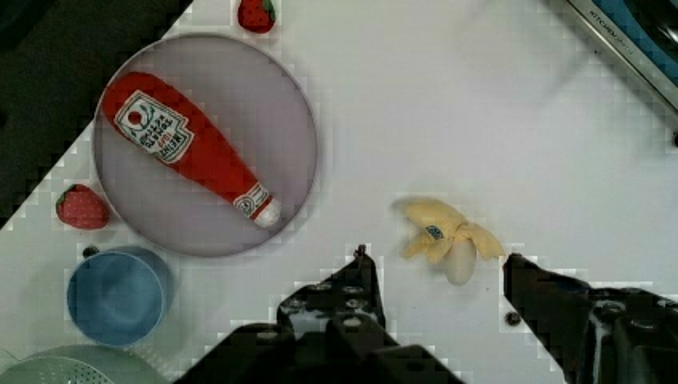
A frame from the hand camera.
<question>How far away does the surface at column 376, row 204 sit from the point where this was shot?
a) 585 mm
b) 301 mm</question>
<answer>a</answer>
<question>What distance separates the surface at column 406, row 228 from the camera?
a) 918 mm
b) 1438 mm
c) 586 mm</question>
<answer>c</answer>
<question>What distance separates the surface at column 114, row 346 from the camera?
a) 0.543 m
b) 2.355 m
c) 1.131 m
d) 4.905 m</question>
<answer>a</answer>
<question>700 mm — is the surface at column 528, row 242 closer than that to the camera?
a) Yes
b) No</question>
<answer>a</answer>
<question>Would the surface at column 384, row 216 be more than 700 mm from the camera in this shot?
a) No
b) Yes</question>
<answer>a</answer>
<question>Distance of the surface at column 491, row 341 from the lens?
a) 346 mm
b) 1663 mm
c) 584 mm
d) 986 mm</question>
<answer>c</answer>
